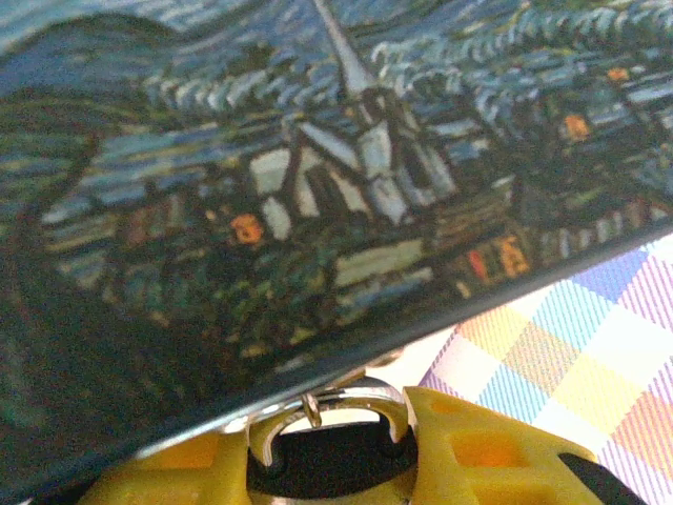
the padlock at pixel (328, 465) range from camera (centimeters)	6.0
the surface at (535, 239) range from camera (centimeters)	5.4
the surface at (125, 413) range from camera (centimeters)	4.4
the surface at (483, 415) range from camera (centimeters)	6.9
the surface at (437, 404) range from camera (centimeters)	7.1
the surface at (656, 460) range from camera (centimeters)	55.4
